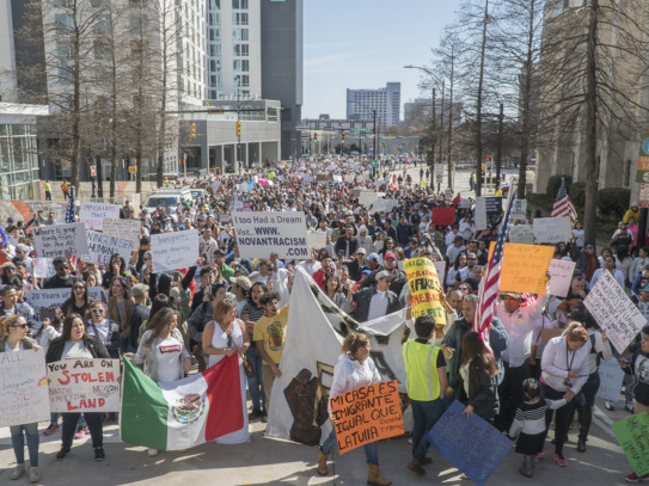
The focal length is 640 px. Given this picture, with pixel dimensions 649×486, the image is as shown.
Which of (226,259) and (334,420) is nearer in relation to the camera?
(334,420)

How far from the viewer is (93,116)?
27190 mm

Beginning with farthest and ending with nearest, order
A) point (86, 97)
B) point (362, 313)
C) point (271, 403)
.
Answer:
point (86, 97), point (362, 313), point (271, 403)

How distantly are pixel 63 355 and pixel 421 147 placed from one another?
67148 mm

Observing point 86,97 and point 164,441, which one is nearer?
point 164,441

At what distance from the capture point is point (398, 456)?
700 cm

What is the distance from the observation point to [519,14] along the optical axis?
81.4ft

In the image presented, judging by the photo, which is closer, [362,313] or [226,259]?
[362,313]

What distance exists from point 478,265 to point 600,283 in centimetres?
414

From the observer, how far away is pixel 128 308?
865cm

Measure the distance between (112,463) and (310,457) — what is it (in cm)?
210

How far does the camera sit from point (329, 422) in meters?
6.53

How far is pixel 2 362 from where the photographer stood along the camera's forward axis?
6.21m

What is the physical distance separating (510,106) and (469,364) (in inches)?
979

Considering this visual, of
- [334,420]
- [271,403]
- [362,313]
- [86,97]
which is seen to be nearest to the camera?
[334,420]

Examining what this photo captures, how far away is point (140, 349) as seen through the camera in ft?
22.6

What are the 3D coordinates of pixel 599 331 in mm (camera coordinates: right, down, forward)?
(3056, 986, 7321)

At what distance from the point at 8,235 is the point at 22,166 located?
24.0 metres

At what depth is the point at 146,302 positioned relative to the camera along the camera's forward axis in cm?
913

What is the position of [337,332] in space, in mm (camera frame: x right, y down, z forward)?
(143, 1007, 7213)

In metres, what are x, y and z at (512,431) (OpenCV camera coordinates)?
(2.02, 2.04, 7.04)

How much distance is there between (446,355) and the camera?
256 inches

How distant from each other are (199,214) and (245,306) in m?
15.2
